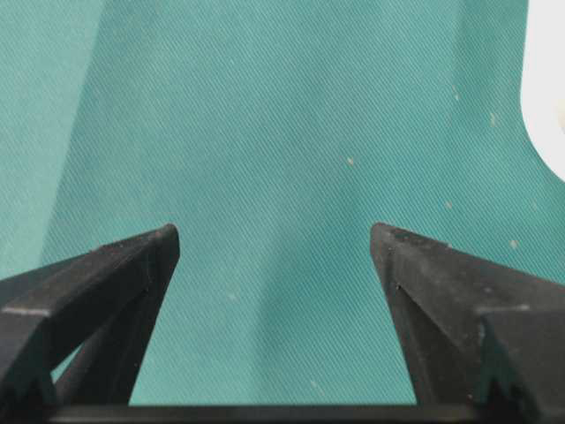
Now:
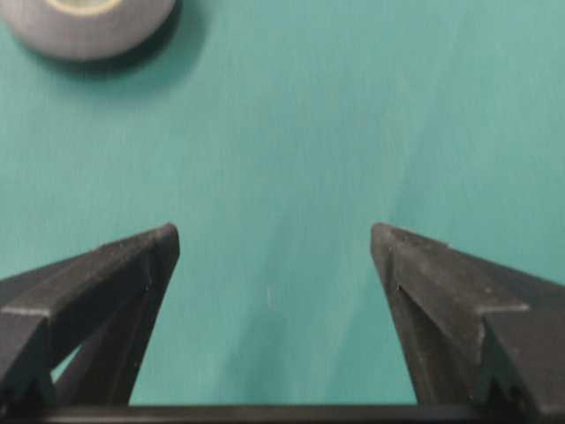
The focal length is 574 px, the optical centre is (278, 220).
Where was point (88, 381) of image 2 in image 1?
on the gripper
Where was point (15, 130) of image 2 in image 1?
out of view
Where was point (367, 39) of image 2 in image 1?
out of view
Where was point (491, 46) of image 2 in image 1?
out of view
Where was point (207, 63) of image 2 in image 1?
out of view
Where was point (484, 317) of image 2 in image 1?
on the gripper
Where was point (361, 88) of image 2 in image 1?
out of view
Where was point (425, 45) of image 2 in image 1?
out of view
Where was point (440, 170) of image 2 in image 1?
out of view
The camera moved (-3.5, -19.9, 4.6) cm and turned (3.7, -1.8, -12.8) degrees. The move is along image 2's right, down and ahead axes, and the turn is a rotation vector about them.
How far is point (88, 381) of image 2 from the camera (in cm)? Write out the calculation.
In image 1: it moves with the camera, so can't triangulate
Estimated depth ≈ 11.8 cm
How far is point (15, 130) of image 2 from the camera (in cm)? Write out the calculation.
In image 1: out of view, so can't triangulate
Estimated depth ≈ 21.2 cm
